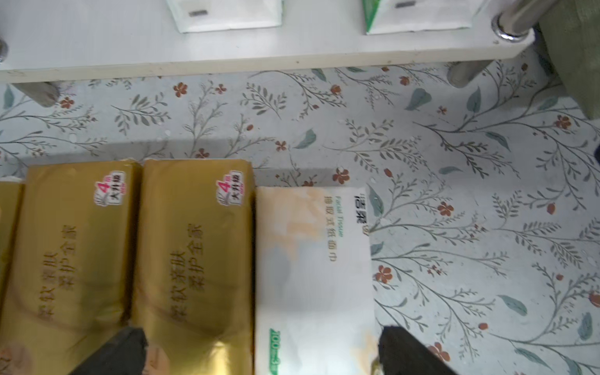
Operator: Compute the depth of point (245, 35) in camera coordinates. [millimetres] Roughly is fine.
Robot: 226 millimeters
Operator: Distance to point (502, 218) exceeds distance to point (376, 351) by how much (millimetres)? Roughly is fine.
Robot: 93 millimeters
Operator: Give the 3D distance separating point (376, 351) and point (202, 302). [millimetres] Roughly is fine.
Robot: 119 millimeters
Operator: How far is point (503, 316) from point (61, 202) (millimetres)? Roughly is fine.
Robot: 368 millimeters
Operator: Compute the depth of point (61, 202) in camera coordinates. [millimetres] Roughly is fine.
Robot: 167 millimeters
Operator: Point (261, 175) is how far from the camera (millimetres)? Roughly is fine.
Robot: 262 millimeters
